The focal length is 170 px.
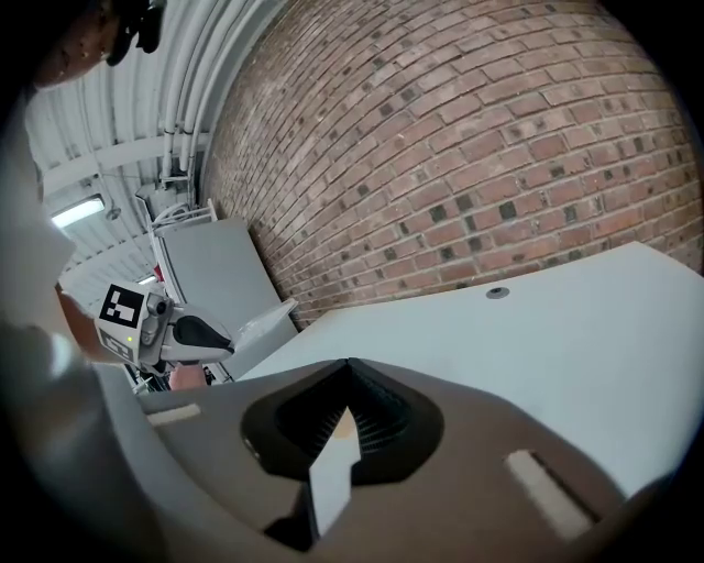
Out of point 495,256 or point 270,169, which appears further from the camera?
point 270,169

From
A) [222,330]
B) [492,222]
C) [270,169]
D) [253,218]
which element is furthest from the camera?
[253,218]

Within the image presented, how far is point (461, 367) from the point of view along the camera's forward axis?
8.57 inches

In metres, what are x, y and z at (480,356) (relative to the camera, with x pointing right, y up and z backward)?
(0.207, -0.127, -0.214)

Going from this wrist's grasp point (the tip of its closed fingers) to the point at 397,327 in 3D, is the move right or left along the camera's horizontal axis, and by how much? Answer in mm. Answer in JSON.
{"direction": "right", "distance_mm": 131}

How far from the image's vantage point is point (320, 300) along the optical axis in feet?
2.882

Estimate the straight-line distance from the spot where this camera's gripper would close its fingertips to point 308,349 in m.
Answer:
0.490

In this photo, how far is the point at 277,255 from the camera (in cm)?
95.2

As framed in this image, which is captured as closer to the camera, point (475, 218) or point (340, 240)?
point (475, 218)

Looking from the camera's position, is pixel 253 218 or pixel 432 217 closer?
pixel 432 217

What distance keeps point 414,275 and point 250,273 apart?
0.889 metres

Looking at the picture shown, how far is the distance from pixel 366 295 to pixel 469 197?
1.626 ft

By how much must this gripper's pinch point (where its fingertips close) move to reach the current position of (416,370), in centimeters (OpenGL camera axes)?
(12.3, -11.1, -15.7)

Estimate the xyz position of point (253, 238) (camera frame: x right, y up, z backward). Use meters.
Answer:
(-0.689, 0.284, -1.058)

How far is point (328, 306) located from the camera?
0.860 metres

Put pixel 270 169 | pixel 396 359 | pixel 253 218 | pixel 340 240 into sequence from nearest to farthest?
pixel 396 359
pixel 340 240
pixel 270 169
pixel 253 218

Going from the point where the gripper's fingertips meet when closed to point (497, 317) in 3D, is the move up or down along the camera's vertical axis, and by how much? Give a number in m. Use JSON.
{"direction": "down", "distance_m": 0.025}

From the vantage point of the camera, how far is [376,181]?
1.568ft

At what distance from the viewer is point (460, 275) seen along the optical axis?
44.5 centimetres

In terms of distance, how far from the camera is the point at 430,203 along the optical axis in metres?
0.420

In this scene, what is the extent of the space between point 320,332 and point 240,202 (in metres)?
1.085

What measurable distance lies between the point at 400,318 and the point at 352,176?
1.593ft

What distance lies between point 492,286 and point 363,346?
1.245ft

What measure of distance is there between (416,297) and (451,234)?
23.1cm

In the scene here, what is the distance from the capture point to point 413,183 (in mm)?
423

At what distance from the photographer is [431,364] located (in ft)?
0.845

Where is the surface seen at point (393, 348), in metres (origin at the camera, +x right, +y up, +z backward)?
(0.095, -0.158, -0.355)
